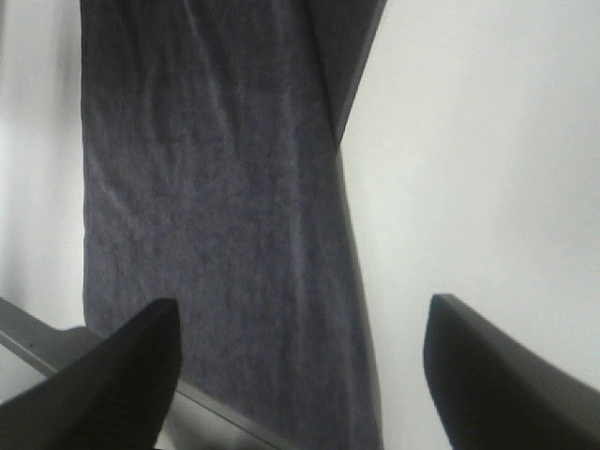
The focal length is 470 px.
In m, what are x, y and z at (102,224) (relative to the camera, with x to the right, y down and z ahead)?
(-0.183, 0.014, 0.436)

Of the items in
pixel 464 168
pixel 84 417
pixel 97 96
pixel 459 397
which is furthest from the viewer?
pixel 97 96

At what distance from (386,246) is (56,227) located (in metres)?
0.344

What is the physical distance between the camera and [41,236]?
1.564ft

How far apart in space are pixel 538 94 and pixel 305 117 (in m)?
0.131

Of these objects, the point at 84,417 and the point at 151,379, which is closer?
the point at 84,417

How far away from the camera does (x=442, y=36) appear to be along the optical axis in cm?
25.2

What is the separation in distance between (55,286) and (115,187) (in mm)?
142

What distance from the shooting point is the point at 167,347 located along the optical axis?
0.111 meters

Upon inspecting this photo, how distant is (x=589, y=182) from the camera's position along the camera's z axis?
233 mm

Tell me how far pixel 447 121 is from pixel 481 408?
0.193 meters

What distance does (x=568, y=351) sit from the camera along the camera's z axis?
0.250 meters

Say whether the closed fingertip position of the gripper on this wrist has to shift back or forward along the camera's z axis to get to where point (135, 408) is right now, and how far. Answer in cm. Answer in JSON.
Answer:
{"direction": "back", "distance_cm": 2.7}

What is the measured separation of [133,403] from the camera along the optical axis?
0.092m

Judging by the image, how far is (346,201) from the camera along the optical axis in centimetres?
28.8

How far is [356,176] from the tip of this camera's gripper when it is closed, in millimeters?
175

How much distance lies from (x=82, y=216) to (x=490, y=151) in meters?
0.369

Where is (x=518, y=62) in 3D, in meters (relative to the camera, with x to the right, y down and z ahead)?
(0.110, -0.074, 0.238)

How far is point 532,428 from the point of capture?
72 mm

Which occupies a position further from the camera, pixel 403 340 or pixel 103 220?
pixel 103 220

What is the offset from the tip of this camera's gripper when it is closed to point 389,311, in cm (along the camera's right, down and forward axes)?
(5.5, 3.2, 17.0)

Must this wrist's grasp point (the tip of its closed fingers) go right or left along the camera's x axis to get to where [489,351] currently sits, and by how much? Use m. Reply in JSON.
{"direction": "right", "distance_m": 0.036}

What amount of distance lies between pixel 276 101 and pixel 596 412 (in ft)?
0.866

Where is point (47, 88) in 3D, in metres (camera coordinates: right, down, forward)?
(-0.233, -0.111, 0.437)

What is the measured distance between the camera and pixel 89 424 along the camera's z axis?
7.3cm

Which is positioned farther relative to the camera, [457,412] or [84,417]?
[457,412]

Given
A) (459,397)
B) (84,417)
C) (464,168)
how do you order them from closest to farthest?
(84,417) → (459,397) → (464,168)
